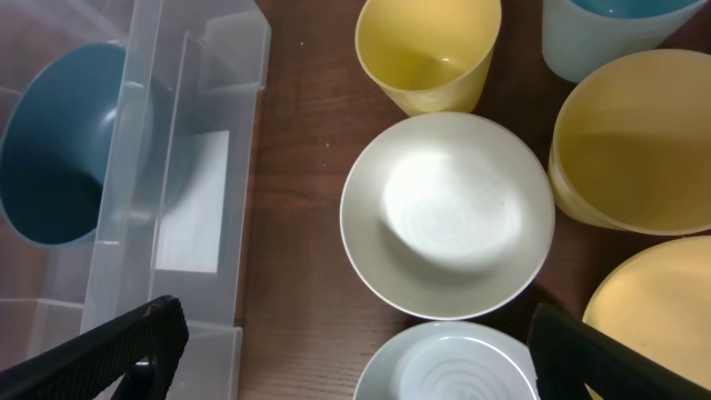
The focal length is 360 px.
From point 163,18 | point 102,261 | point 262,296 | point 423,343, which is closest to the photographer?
point 102,261

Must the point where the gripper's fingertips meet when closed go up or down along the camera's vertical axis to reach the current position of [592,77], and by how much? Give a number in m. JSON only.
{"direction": "up", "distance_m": 0.088}

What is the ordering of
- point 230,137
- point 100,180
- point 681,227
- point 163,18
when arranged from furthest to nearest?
1. point 100,180
2. point 230,137
3. point 163,18
4. point 681,227

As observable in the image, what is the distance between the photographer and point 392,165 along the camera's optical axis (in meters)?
0.246

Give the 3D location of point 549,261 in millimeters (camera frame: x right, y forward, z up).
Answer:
(122, 222, -39)

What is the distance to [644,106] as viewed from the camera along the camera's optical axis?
6.86 inches

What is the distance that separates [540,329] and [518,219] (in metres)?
0.144

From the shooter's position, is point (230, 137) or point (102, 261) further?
point (230, 137)

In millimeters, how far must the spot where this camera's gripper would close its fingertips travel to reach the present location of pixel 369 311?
167

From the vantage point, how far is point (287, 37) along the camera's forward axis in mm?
318

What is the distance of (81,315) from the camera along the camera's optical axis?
1.132 ft

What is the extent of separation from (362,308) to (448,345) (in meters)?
0.062

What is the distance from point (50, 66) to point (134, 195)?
23.7 cm

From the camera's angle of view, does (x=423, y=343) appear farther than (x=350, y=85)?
No

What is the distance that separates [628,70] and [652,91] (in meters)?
0.021

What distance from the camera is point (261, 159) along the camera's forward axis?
0.307 metres

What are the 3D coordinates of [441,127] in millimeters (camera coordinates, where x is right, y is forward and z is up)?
(55, 221, 44)

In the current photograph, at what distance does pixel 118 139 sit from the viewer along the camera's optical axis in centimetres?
17.7

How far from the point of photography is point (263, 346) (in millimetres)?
279

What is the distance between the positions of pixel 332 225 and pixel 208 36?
219mm

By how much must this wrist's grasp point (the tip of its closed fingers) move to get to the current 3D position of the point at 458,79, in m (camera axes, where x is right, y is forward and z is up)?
(0.053, 0.084, 0.094)

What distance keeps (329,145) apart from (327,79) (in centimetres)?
5.7

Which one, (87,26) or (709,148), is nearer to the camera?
(709,148)

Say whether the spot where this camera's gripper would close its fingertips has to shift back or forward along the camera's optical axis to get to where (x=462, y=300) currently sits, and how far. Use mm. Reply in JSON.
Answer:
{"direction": "forward", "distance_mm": 115}

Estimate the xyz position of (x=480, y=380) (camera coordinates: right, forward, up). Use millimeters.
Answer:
(80, 222, -113)

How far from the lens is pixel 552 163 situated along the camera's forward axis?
0.549 ft

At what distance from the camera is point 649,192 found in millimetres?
200
